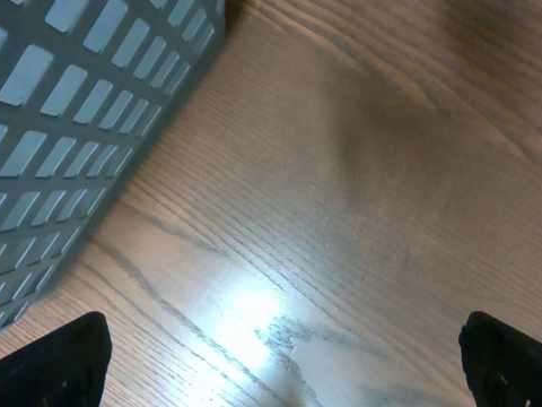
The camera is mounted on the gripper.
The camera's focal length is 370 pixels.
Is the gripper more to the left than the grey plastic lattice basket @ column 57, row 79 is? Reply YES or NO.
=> NO
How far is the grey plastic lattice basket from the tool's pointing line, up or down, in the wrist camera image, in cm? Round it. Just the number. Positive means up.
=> +5
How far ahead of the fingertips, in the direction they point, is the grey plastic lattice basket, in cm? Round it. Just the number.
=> 10
